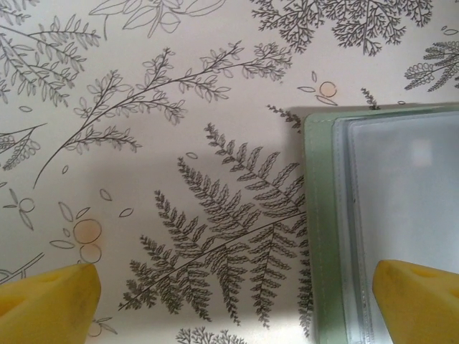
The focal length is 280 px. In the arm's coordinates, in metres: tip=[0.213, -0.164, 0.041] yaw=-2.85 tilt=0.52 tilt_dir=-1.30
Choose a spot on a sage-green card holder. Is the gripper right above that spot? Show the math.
Sage-green card holder: pixel (367, 155)
Spot straight below the gripper: (235, 254)
Gap right in the image ≈ 0.056 m
Gap up in the image ≈ 0.043 m
Image right, in the arm's axes = (cos(yaw), sin(yaw)) = (cos(-2.85), sin(-2.85)) = (-0.958, -0.287)
Image up, in the arm's axes = (-sin(yaw), cos(yaw)) = (0.287, -0.958)
Move = gap right × image right + gap up × image up = 0.056 × (-0.958, -0.287) + 0.043 × (0.287, -0.958) = (-0.041, -0.057) m
Goal = tip + move = (0.213, -0.164) + (-0.041, -0.057) = (0.172, -0.221) m
Distance to move = √((-0.041)² + (-0.057)²) = 0.070 m
Lined up (within 0.02 m)? 0.070 ≥ 0.02, so no
